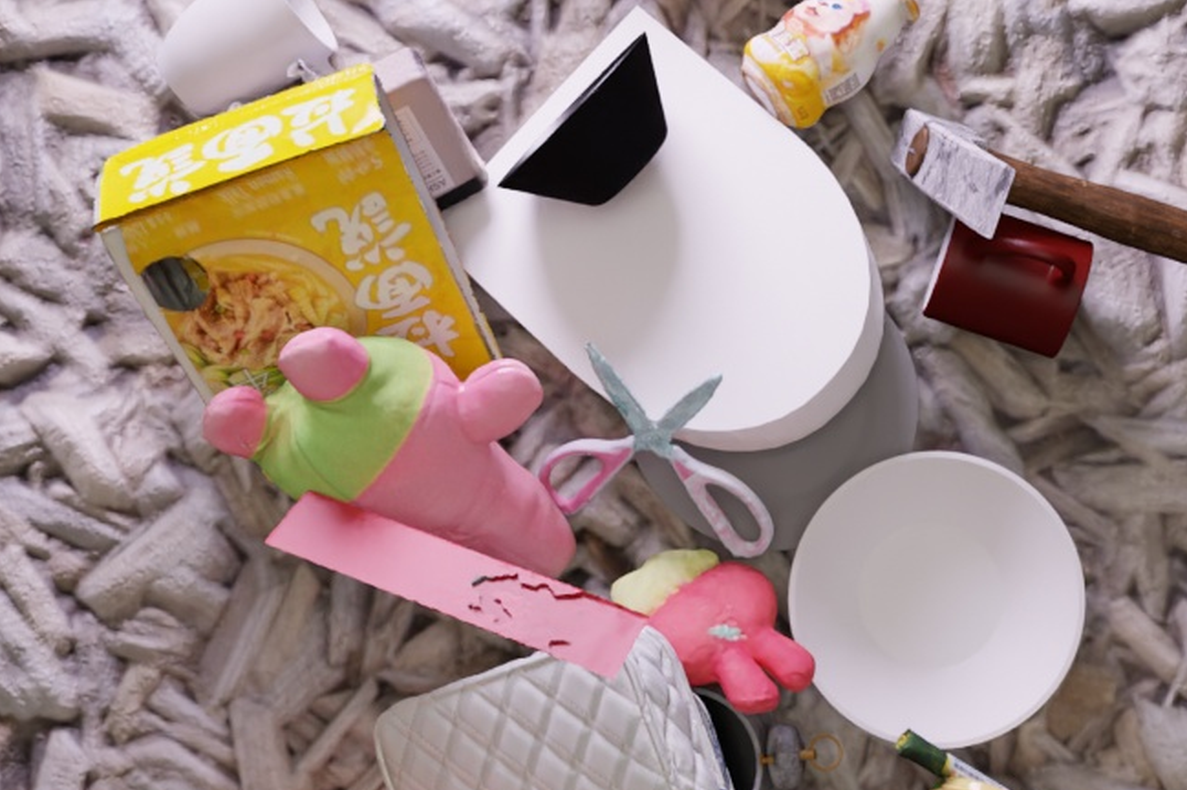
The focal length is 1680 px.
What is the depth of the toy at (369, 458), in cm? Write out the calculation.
Edge pixels: (203, 416), (573, 533)
Actual span ~ 22.1 cm
Span in the image = sqrt((573 - 203)**2 + (533 - 416)**2) = 388 px
Distance from the camera = focal length * actual span / span in the image = 1680 * 22.1 / 388 = 95.7 cm
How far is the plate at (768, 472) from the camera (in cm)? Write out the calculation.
Edge pixels: (663, 503), (912, 358)
Actual span ~ 17.6 cm
Span in the image = sqrt((912 - 663)**2 + (503 - 358)**2) = 288 px
Distance from the camera = focal length * actual span / span in the image = 1680 * 17.6 / 288 = 102.7 cm
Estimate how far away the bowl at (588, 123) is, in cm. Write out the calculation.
Edge pixels: (647, 34), (496, 185)
Actual span ~ 12.4 cm
Span in the image = sqrt((647 - 496)**2 + (185 - 34)**2) = 214 px
Distance from the camera = focal length * actual span / span in the image = 1680 * 12.4 / 214 = 97.3 cm
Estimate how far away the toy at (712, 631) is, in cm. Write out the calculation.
Edge pixels: (664, 551), (797, 691)
Actual span ~ 11.3 cm
Span in the image = sqrt((797 - 664)**2 + (691 - 551)**2) = 193 px
Distance from the camera = focal length * actual span / span in the image = 1680 * 11.3 / 193 = 98.4 cm
